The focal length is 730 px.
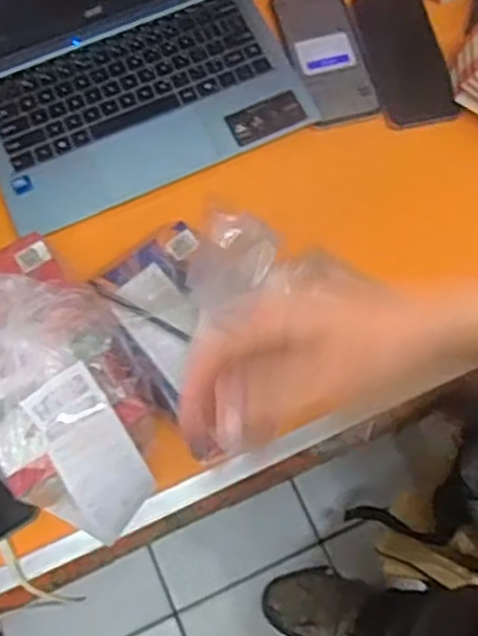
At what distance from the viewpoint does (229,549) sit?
1433 millimetres

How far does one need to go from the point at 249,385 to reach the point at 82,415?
0.185 meters

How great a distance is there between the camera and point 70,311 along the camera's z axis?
551 millimetres

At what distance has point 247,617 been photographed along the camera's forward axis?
1408 mm

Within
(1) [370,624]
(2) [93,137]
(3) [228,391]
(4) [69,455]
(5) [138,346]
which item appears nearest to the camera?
(3) [228,391]

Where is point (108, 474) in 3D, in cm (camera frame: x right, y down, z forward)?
(-9.6, 11.3, 53.9)

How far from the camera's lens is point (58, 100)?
0.708 m

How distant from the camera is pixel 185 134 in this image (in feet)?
2.325

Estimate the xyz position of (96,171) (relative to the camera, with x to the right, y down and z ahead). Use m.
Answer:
(-0.141, -0.145, 0.698)

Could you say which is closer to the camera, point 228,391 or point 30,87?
point 228,391

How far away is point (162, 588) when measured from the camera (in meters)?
1.411

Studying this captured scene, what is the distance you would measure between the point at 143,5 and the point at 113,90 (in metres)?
0.118

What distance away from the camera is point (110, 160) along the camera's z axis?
700mm

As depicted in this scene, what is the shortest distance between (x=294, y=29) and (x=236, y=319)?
1.176 feet

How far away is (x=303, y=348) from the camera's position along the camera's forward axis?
0.387m

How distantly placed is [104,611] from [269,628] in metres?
0.304

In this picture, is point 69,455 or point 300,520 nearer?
point 69,455

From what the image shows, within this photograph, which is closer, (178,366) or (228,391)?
(228,391)

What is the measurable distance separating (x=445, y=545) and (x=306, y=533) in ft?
1.078

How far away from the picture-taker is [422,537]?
4.007 feet

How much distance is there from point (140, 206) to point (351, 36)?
0.934ft

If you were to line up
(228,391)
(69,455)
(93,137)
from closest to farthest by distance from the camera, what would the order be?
1. (228,391)
2. (69,455)
3. (93,137)

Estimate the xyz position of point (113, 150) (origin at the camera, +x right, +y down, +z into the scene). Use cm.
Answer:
(-12.5, -16.6, 70.1)
